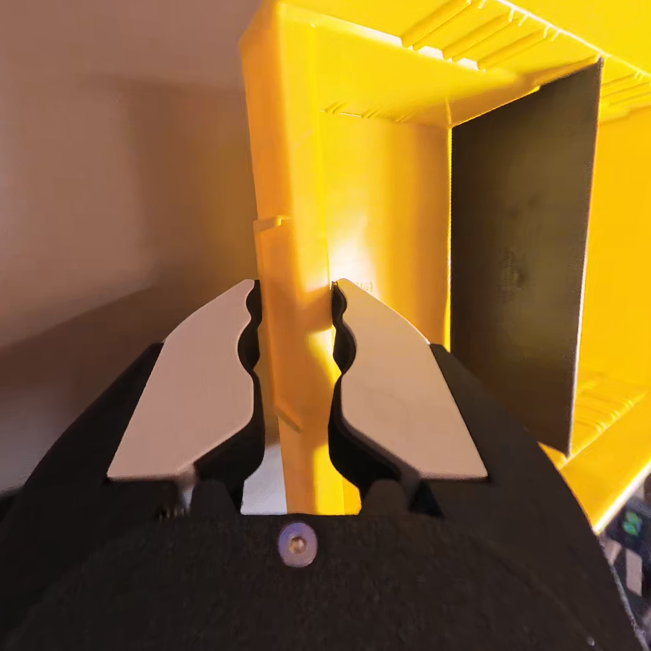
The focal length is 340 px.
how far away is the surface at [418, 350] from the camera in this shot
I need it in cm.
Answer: 9.5 cm
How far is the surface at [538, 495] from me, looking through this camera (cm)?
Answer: 6.5 cm
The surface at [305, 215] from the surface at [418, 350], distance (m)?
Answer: 0.056 m
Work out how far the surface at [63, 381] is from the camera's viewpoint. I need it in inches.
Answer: 5.5 in
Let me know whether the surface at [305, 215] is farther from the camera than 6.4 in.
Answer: nope
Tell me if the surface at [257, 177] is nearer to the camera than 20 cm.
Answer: yep
